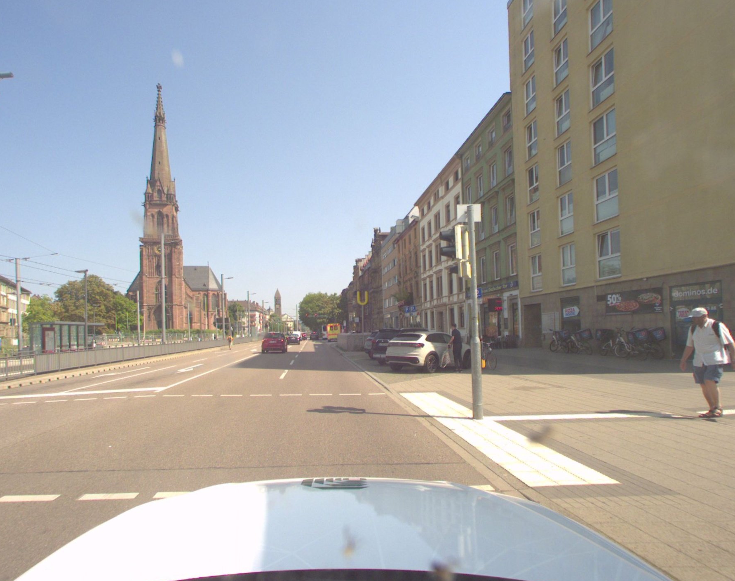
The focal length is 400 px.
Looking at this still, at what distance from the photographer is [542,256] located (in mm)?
24940

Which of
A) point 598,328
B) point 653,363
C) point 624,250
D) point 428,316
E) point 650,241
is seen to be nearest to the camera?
point 653,363

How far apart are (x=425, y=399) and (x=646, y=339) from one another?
474 inches

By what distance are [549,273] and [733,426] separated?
18829mm

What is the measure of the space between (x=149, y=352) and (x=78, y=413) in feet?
65.5

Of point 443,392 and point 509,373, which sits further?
point 509,373

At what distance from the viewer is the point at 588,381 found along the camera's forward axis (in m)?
11.5

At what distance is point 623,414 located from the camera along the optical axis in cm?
715

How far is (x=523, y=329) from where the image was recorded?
27256mm

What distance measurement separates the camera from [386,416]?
6.98 metres

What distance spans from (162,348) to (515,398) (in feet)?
83.2

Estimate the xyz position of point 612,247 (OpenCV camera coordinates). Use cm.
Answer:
(1106, -184, 1980)

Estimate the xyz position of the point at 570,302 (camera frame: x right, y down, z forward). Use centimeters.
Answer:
(1076, 76, 2271)

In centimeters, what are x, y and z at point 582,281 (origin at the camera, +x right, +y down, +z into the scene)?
(1069, -36, 2153)

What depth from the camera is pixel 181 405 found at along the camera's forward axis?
7.69 m

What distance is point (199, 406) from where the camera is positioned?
761cm

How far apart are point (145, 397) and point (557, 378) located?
37.1 feet

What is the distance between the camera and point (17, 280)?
1050 inches

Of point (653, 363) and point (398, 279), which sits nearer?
point (653, 363)

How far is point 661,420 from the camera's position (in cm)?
670

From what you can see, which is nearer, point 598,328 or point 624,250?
point 624,250

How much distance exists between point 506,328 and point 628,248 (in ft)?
38.7

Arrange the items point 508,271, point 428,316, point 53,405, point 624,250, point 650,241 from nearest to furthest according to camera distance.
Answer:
point 53,405
point 650,241
point 624,250
point 508,271
point 428,316
